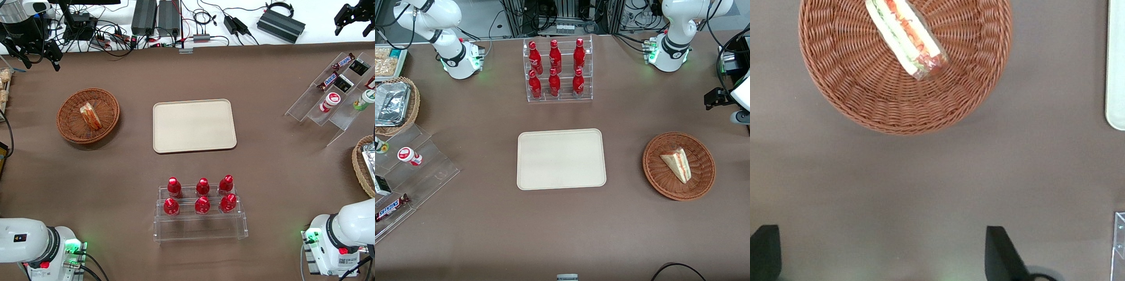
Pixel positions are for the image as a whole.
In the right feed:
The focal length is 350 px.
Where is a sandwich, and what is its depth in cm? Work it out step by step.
Pixel: (907, 29)
Endpoints: (885, 41), (920, 17)
Span in the image = sqrt((920 - 885)^2 + (41 - 17)^2) = 42 px
True span: about 5.4 cm
Depth = focal length * true span / span in the image = 350 * 5.4 / 42 = 45.0 cm
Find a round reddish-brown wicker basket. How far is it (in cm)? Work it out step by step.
Pixel: (838, 78)
Endpoints: (799, 25), (1012, 25)
Span in the image = 1012 - 799 = 213 px
True span: about 29.0 cm
Depth = focal length * true span / span in the image = 350 * 29.0 / 213 = 47.7 cm
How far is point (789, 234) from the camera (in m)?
0.66
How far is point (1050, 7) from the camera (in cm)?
51.0
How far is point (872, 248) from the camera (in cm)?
66.3
